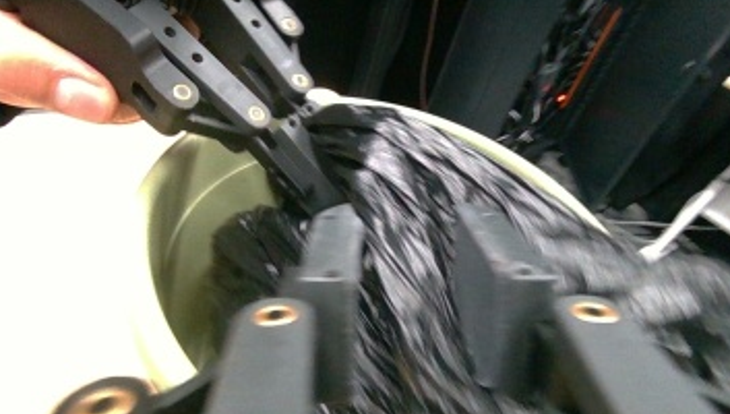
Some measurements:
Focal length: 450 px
### Could you estimate how far the spot at pixel x=613, y=52 is from the camera? A rough figure will do.
1786 mm.

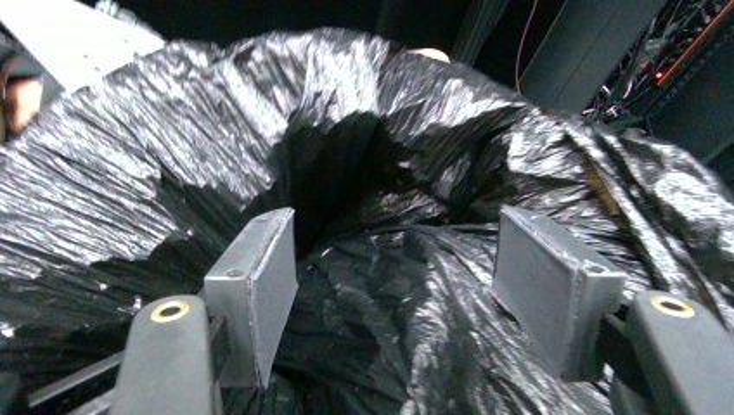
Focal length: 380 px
### Could you estimate how far the spot at pixel x=573, y=19 is from the camera? A rough figure will do.
1385 mm.

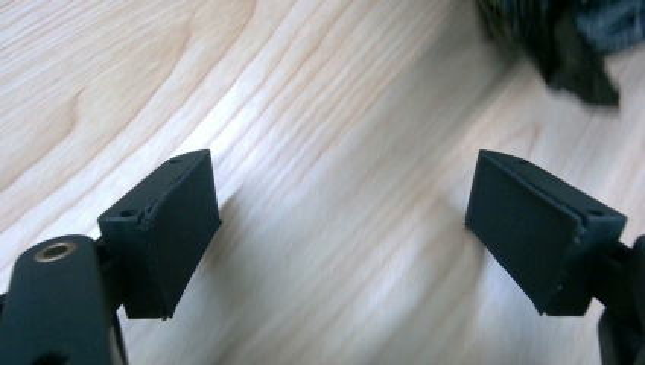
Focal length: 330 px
### Could you estimate how far the spot at pixel x=387, y=75 is from the camera? A rough figure will do.
126 mm.

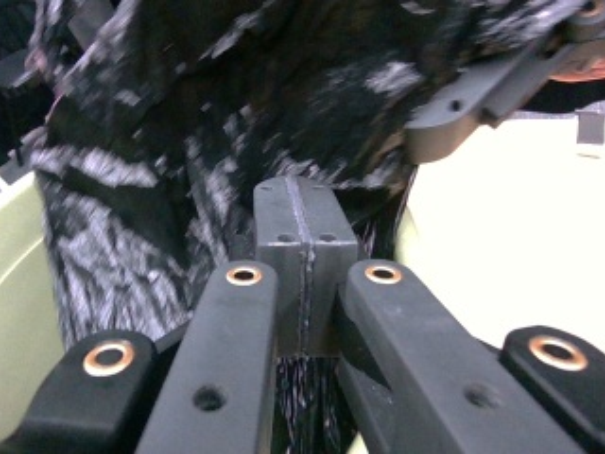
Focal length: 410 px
### Could you estimate how far the spot at pixel x=568, y=220 is from the camera? A rough figure will do.
357 mm.

